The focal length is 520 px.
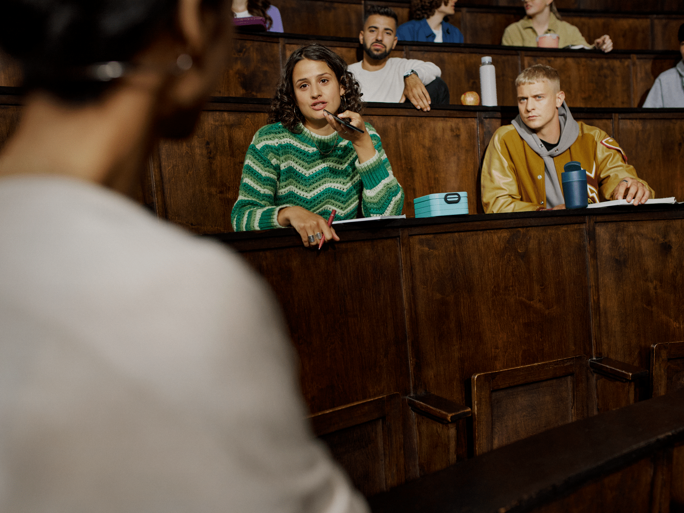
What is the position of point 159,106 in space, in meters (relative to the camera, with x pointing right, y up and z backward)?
(-0.11, 0.09, -0.33)

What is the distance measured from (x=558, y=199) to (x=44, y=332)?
2.18 meters

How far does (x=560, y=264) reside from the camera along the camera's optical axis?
1442mm

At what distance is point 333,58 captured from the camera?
1.63 meters

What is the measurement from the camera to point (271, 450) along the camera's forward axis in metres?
0.28

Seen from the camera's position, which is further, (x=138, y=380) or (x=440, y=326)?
(x=440, y=326)

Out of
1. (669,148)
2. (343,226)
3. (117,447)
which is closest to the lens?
(117,447)

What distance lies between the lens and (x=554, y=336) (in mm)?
1420

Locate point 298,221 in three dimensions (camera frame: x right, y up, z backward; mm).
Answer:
(-97, 78, -1173)

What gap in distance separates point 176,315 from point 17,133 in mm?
170

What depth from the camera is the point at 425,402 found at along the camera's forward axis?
3.94 feet

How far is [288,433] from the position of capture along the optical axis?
0.28m

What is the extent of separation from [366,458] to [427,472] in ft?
0.59

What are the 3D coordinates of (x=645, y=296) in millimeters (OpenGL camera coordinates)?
(870, -115, -1513)

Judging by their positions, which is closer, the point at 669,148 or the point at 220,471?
the point at 220,471

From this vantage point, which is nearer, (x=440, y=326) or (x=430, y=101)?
(x=440, y=326)

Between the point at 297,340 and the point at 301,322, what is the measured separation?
0.04 meters

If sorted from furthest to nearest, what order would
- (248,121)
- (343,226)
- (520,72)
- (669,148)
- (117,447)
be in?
1. (520,72)
2. (669,148)
3. (248,121)
4. (343,226)
5. (117,447)

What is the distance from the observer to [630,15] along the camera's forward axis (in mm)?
3856

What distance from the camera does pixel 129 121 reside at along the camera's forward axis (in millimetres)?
314

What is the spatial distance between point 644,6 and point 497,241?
436 cm

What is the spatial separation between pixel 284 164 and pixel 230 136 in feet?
1.25

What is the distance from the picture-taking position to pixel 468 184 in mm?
2245
